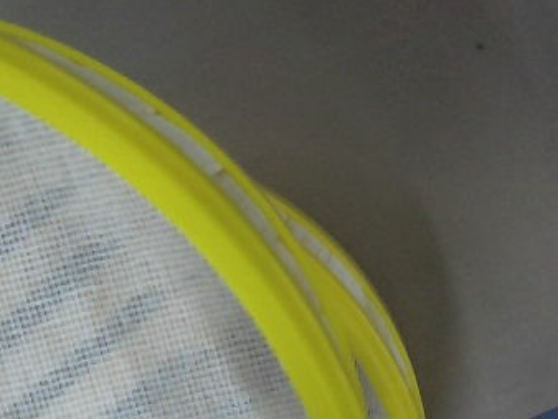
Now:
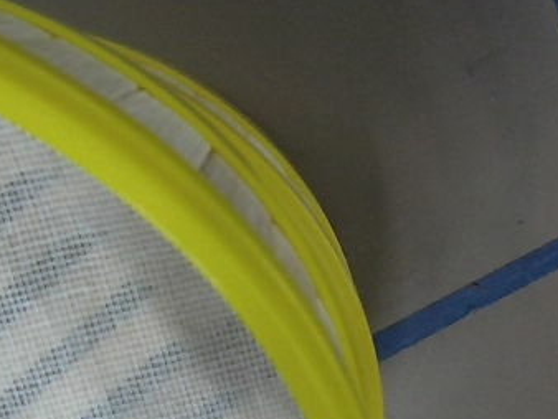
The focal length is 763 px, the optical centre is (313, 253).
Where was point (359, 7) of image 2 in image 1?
[473, 140]
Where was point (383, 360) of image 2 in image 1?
out of view
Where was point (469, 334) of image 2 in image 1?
out of view
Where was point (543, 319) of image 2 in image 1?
out of view
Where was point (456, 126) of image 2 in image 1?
out of view
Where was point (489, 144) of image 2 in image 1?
out of view
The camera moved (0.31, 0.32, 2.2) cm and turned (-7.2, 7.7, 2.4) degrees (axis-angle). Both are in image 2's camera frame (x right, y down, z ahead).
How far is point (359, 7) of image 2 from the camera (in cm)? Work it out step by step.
In image 1: (473, 140)
Lens distortion: small
Without the rotation = (473, 140) rotated by (7.2, -7.7, -2.4) degrees = (364, 38)
Parallax in y = 38 − 7 = 31 px
Pixels from centre = 38 − 253 = -215 px
Depth = (focal length × move down − pixels from centre × move ahead) ÷ parallax = (763 × 0.32 − (-215) × 2.2) ÷ 31 = (244.16 − (-473)) ÷ 31 = 717.16 ÷ 31 = 23.1 cm
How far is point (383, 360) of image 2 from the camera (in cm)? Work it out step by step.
In image 1: out of view, so can't triangulate
Depth by eye ≈ 26.0 cm
